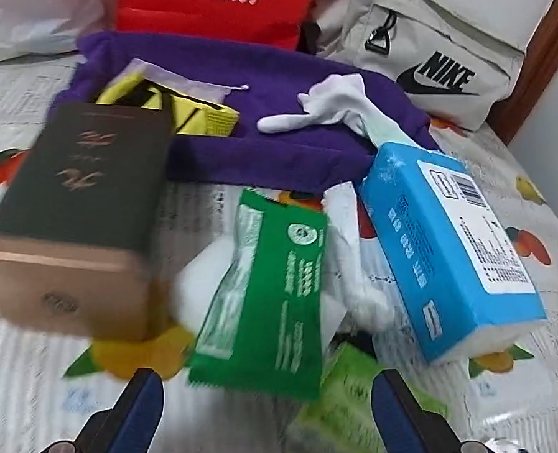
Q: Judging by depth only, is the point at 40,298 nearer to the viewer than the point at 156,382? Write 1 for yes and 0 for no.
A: 0
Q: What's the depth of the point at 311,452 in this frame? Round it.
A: In camera coordinates, the point at 311,452 has a depth of 6 inches.
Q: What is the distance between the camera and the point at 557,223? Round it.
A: The point at 557,223 is at a depth of 18 inches.
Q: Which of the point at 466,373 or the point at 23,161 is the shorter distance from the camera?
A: Looking at the point at 466,373 and the point at 23,161, what sits nearer the lens is the point at 23,161.
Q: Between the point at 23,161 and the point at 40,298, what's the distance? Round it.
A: The actual distance between the point at 23,161 and the point at 40,298 is close to 3 inches.
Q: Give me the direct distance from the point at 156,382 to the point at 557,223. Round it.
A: As the crow flies, the point at 156,382 to the point at 557,223 is 23 inches.
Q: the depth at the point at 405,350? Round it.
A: Seen from the camera, the point at 405,350 lies at a depth of 9 inches.
